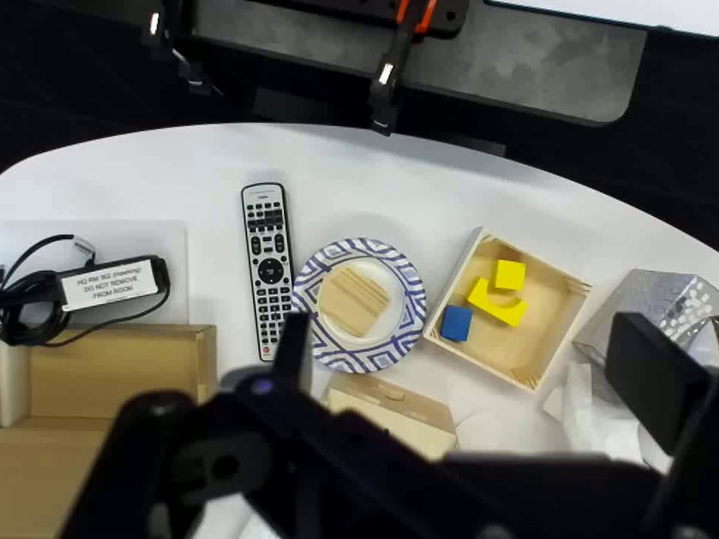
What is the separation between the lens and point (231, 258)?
0.658 metres

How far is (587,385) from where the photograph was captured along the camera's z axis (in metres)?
0.634

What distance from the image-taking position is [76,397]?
67.0cm

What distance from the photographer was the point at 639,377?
14.4cm

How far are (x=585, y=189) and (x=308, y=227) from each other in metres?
0.327

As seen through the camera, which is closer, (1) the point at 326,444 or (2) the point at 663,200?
(1) the point at 326,444

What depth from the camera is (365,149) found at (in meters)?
0.648

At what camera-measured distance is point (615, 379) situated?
157mm

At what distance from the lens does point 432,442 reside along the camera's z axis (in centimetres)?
53.6

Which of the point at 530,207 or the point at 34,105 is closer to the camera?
the point at 530,207

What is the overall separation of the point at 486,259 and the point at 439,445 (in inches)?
9.00

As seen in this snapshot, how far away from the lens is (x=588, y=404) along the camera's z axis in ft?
2.044

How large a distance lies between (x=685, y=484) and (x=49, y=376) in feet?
2.401

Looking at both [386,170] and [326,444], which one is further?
[386,170]

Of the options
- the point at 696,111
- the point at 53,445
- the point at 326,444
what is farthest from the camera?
the point at 696,111

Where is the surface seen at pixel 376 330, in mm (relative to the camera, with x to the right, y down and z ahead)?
(20, 72, 650)

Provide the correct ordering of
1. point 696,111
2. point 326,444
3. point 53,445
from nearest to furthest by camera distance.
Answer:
point 326,444
point 53,445
point 696,111

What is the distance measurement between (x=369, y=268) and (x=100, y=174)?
33.9cm

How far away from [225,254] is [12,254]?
260 millimetres

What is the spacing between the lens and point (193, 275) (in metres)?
0.660

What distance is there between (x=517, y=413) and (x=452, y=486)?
621mm

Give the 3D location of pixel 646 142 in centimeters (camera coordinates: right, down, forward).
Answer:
(71.6, -31.7, 137.7)

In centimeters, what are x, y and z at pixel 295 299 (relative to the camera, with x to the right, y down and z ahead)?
(-7.4, 3.5, 63.8)
